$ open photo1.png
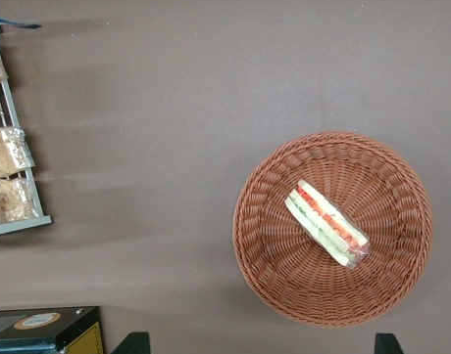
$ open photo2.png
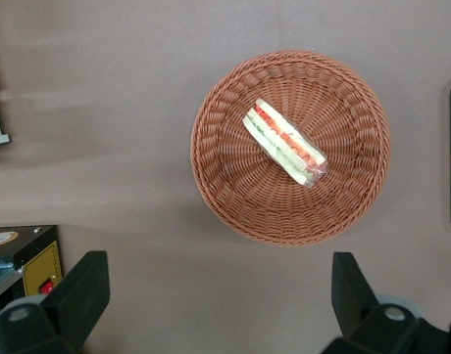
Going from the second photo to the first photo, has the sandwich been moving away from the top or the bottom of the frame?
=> the top
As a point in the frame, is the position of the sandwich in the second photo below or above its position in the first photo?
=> above
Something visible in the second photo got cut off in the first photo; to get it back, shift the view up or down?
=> down
